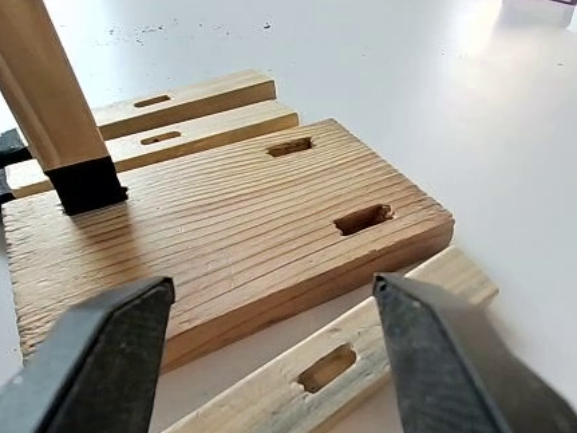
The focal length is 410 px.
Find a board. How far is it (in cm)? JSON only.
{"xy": [230, 225], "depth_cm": 20.9}
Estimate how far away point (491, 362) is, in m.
0.062
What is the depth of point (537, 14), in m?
0.558
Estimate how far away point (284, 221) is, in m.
0.211
